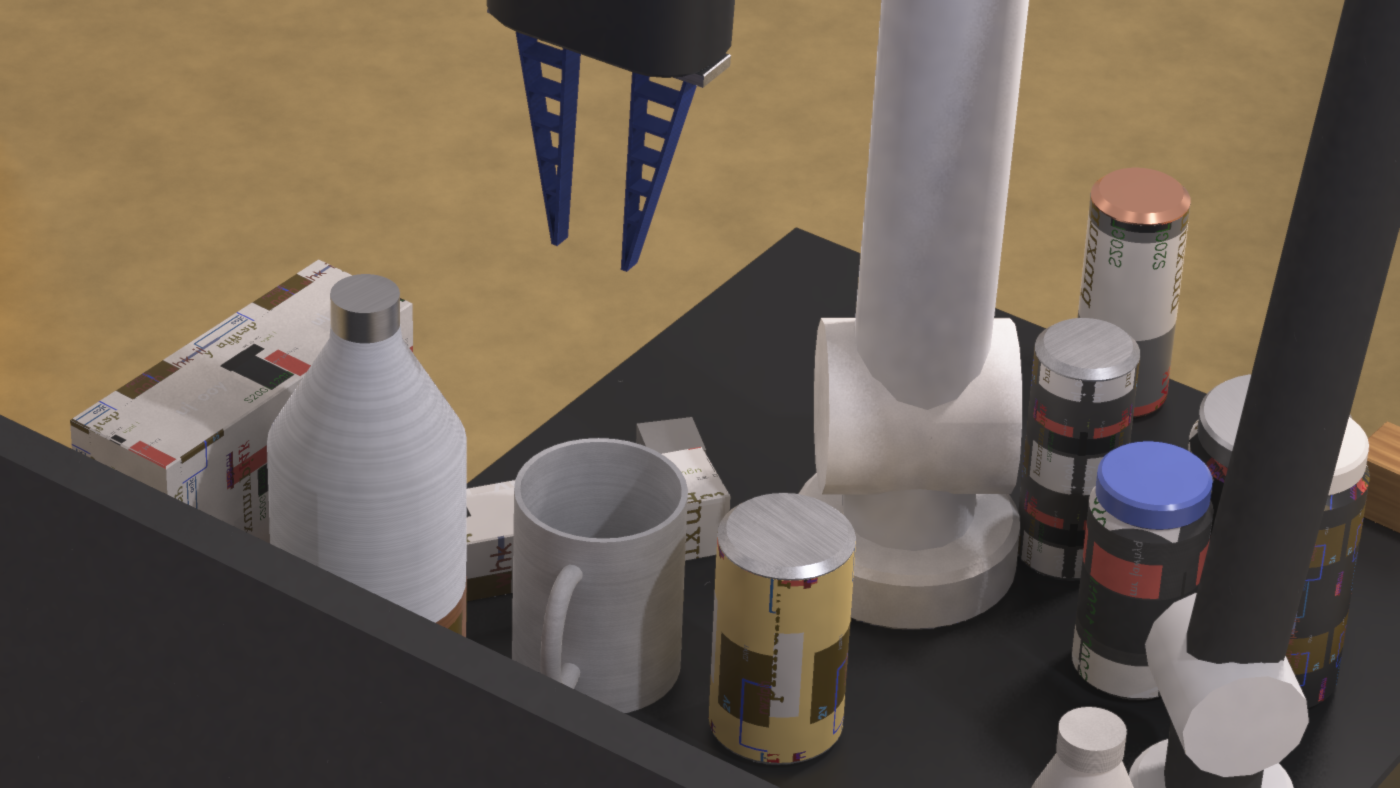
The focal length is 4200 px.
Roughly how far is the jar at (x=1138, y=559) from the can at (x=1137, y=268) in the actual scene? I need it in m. 0.24m.
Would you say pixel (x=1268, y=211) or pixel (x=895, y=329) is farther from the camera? Pixel (x=1268, y=211).
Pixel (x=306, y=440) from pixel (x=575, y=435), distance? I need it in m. 0.45m.
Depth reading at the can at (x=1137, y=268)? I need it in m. 2.23m.
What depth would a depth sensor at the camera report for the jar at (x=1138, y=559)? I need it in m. 2.04m.
